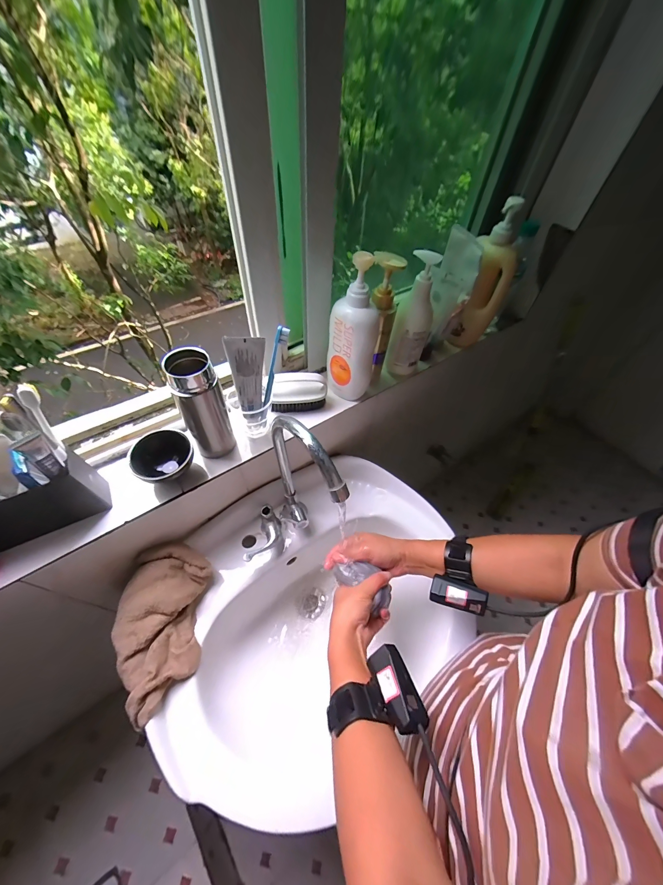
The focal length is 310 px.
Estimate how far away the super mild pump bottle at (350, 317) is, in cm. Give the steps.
Edge pixels: (361, 250), (350, 401)
Real size: about 25.3 cm
Apparent size = sqrt((361 - 350)^2 + (401 - 250)^2) = 151 px
Depth = focal length * real size / apparent size = 310 * 25.3 / 151 = 51.9 cm
